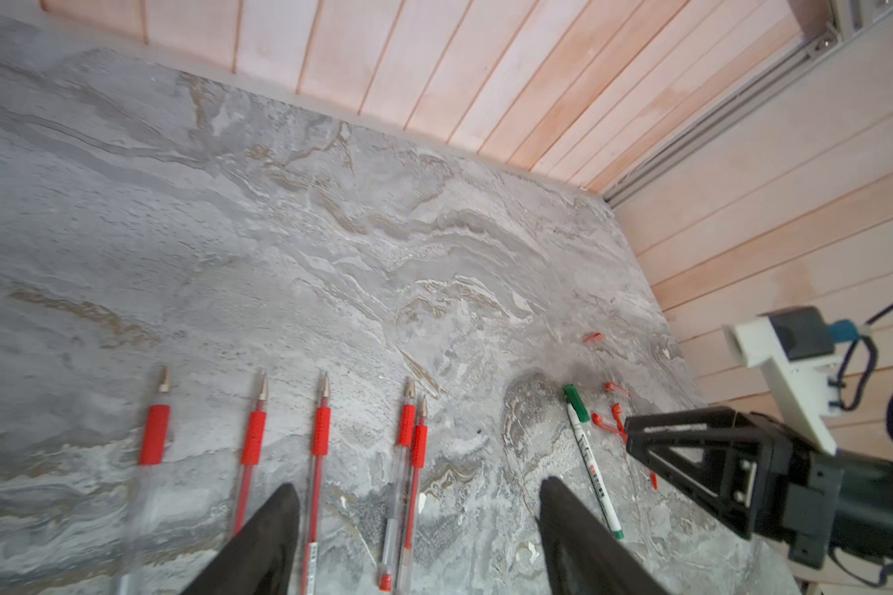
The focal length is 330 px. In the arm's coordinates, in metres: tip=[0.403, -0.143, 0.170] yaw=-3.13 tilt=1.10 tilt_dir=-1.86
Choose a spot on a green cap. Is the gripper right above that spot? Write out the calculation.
Green cap: at (572, 395)
Going straight down, the gripper lands at: (296, 508)
Error right in the picture ≈ 0.284 m
Error up in the picture ≈ 0.109 m
Picture right, in the arm's axes = (cos(yaw), sin(yaw)) = (cos(-3.13), sin(-3.13)) = (-1.000, -0.012)
Picture up, in the arm's axes = (-sin(yaw), cos(yaw)) = (0.012, -1.000)
Move = error right × picture right + error up × picture up = 0.284 × (-1.000, -0.012) + 0.109 × (0.012, -1.000) = (-0.283, -0.112) m
Target = tip + move = (0.403, -0.143) + (-0.283, -0.112) = (0.120, -0.255) m
Length of the move = √((-0.283)² + (-0.112)²) = 0.304 m
Lined up (within 0.02 m)? 0.304 ≥ 0.02, so no
